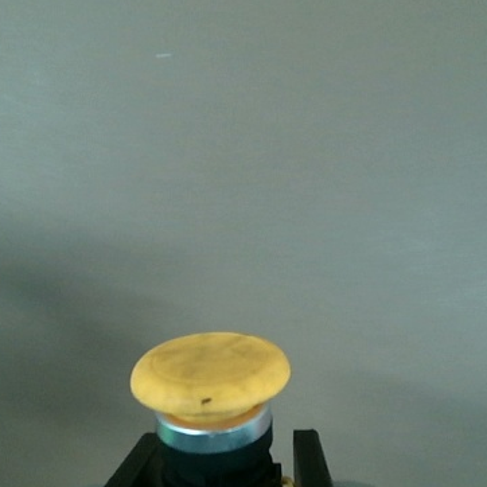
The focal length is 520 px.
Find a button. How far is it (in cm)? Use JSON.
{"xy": [209, 377], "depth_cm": 12.1}
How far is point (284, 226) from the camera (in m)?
0.29
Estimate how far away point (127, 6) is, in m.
0.29
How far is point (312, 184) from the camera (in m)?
0.29
